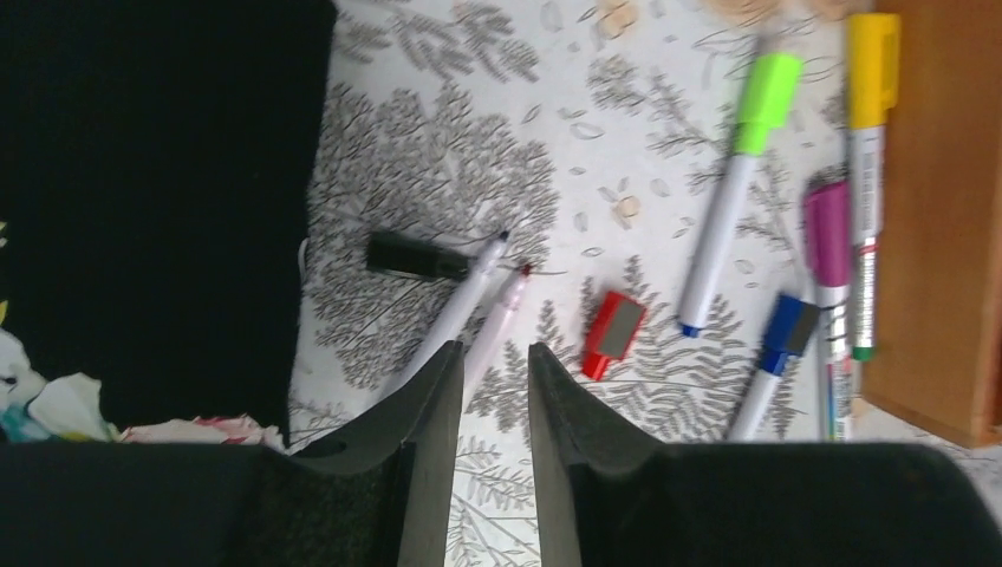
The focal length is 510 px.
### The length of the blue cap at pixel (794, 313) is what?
around 3.2 cm

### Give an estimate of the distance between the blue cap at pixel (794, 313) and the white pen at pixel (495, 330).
around 12.4 cm

